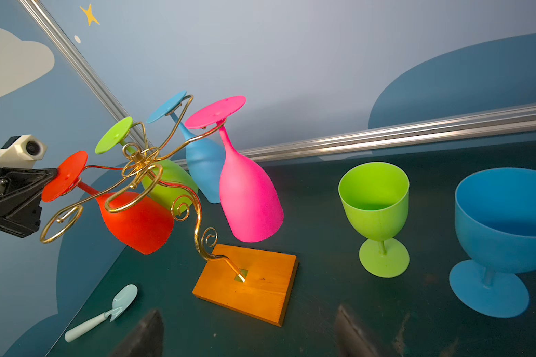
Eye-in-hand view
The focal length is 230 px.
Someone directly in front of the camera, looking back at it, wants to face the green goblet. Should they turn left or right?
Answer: left
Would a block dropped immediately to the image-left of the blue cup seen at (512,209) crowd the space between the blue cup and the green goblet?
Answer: yes
